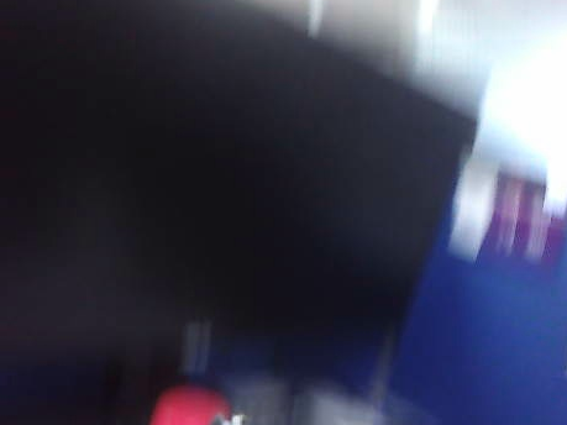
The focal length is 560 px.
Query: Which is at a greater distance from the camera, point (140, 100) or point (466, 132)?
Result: Point (466, 132)
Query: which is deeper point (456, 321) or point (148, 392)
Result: Point (456, 321)
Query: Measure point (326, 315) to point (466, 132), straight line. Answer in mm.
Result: 286 millimeters
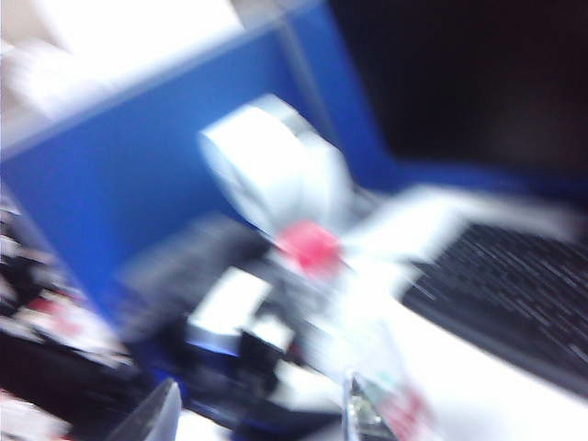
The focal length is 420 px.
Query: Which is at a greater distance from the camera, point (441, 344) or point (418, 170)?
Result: Point (418, 170)
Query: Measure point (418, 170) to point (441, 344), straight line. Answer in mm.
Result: 384 millimeters
